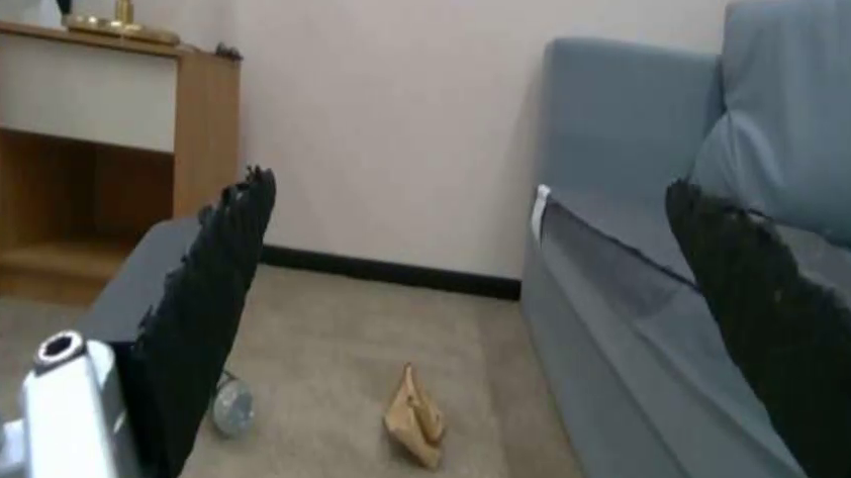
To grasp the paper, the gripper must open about ten centimetres.
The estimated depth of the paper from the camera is seventy-eight centimetres.
